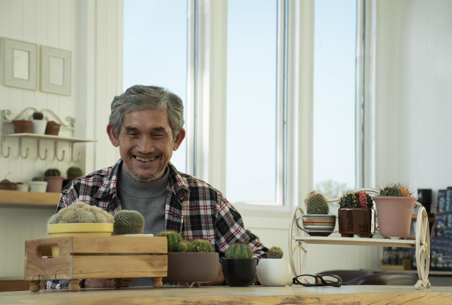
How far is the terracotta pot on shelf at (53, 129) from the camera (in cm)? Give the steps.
Edges: (53, 121), (50, 135)
Physical size ≈ 5.9 cm
Size in the image = √((53 − 50)² + (135 − 121)²) = 14 px
Focal length ≈ 1010 px
Distance from the camera = focal length × physical size ÷ size in the image = 1010 × 5.9 ÷ 14 = 425.6 cm
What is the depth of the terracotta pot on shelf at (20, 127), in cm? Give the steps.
Edges: (11, 122), (31, 122)
Physical size ≈ 8.2 cm
Size in the image = 31 − 11 = 20 px
Distance from the camera = focal length × physical size ÷ size in the image = 1010 × 8.2 ÷ 20 = 414.1 cm
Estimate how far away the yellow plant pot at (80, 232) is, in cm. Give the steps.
Edges: (48, 234), (113, 228)
Physical size ≈ 11.9 cm
Size in the image = √((113 − 48)² + (234 − 228)²) = 65 px
Distance from the camera = focal length × physical size ÷ size in the image = 1010 × 11.9 ÷ 65 = 184.9 cm
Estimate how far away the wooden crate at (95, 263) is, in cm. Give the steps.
Edges: (24, 264), (167, 262)
Physical size ≈ 25.9 cm
Size in the image = √((167 − 24)² + (264 − 262)²) = 143 px
Distance from the camera = focal length × physical size ÷ size in the image = 1010 × 25.9 ÷ 143 = 182.9 cm
